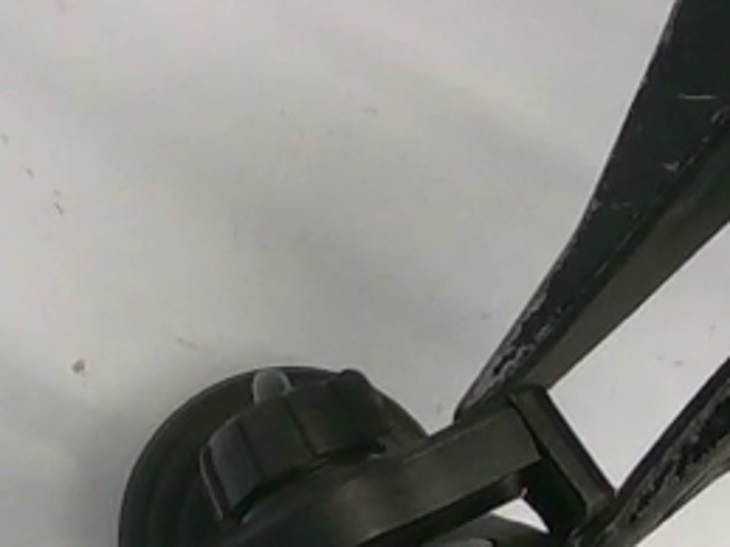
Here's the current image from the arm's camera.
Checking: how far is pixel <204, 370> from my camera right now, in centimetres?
It's 37.8 centimetres away.

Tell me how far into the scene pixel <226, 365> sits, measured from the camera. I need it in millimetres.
Roughly 380 millimetres from the viewpoint.

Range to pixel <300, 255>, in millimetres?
398 millimetres or so.

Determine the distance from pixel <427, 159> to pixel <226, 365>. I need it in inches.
Roughly 4.4 inches.

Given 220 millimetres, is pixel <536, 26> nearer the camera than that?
no

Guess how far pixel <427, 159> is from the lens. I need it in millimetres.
421 millimetres or so.

